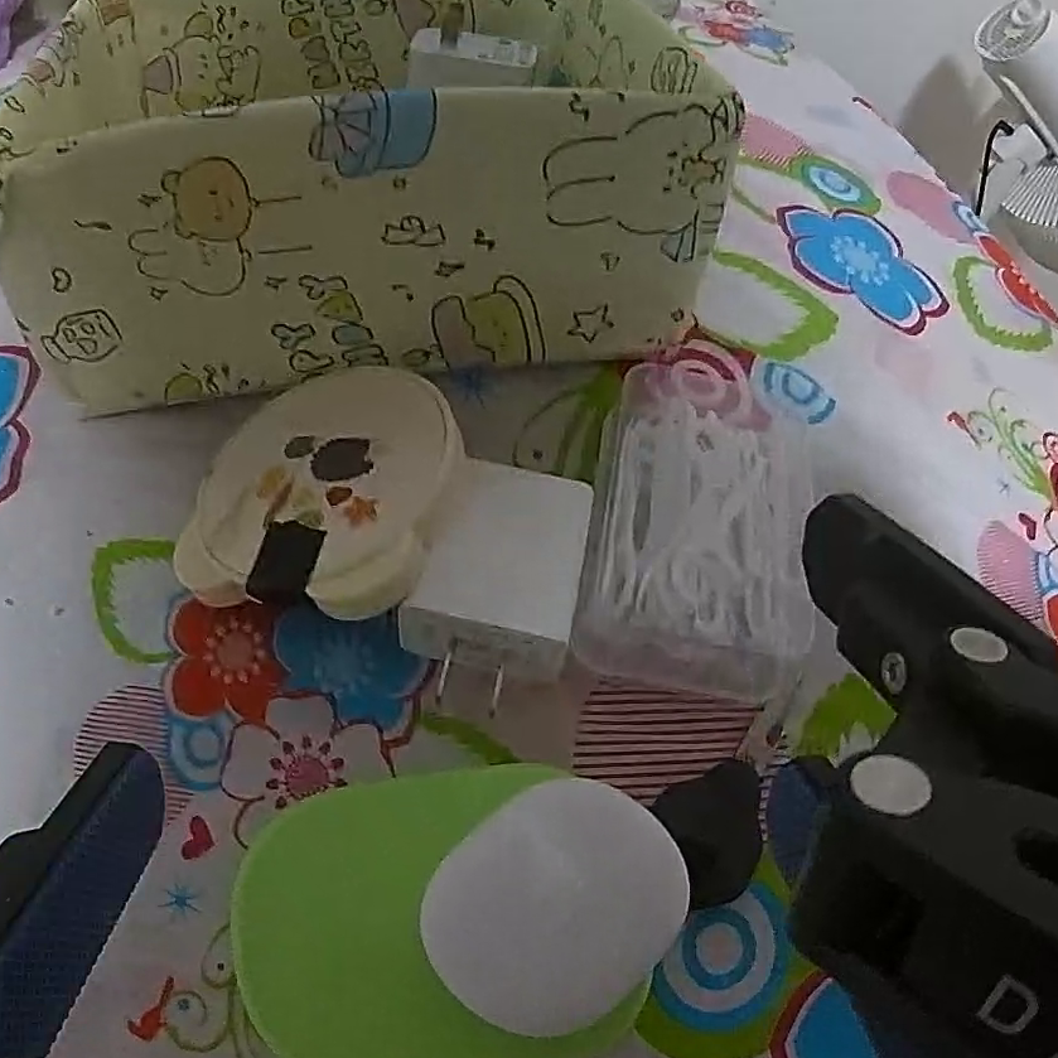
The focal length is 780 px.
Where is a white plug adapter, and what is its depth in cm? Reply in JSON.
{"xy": [508, 585], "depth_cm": 17.7}
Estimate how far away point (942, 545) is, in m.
0.22
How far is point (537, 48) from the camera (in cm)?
27.3
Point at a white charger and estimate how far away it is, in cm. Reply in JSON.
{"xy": [470, 59], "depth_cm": 24.2}
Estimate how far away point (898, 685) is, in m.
0.08
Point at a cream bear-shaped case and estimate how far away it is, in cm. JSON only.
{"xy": [331, 489], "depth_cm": 18.9}
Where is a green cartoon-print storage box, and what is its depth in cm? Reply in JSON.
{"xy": [361, 220], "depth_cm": 17.7}
